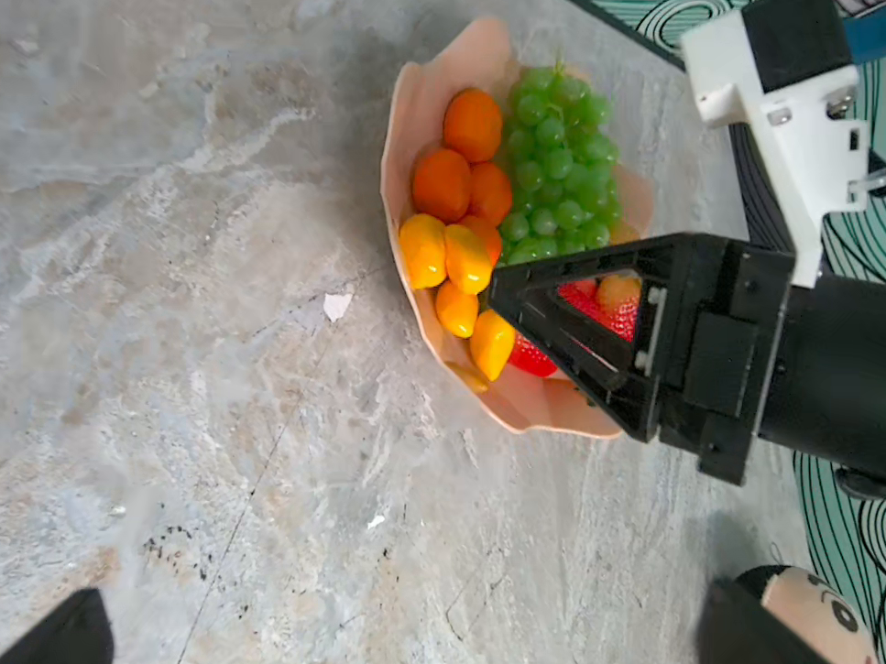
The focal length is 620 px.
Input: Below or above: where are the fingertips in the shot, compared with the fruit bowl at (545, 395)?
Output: In the shot, the fingertips are below the fruit bowl at (545, 395).
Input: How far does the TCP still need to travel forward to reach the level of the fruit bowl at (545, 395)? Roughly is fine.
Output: Around 24 cm to go.
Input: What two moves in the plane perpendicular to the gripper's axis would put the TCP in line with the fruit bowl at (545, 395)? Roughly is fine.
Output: Move the gripper 9 cm right and 15 cm down.
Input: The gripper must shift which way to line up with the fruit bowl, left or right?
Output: For the fruit bowl, it's right.
